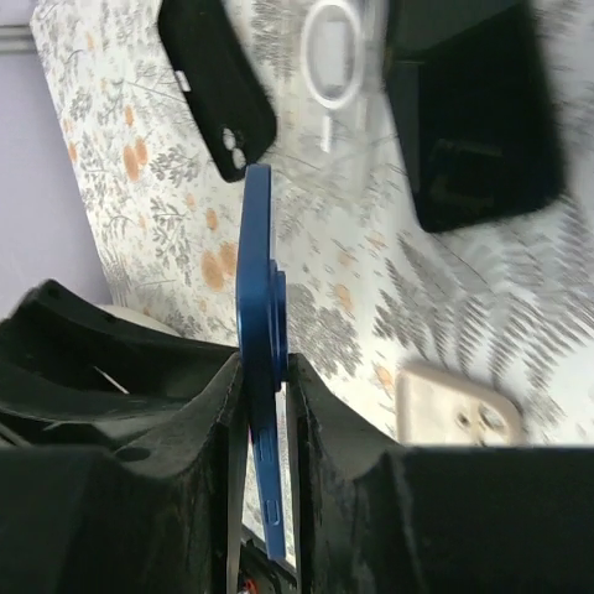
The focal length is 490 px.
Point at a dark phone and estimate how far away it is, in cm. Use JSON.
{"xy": [465, 73], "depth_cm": 20.1}
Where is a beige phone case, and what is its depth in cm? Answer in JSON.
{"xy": [443, 408], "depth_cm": 28.1}
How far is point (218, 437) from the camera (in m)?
0.083
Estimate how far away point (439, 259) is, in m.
0.251
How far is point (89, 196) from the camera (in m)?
0.711
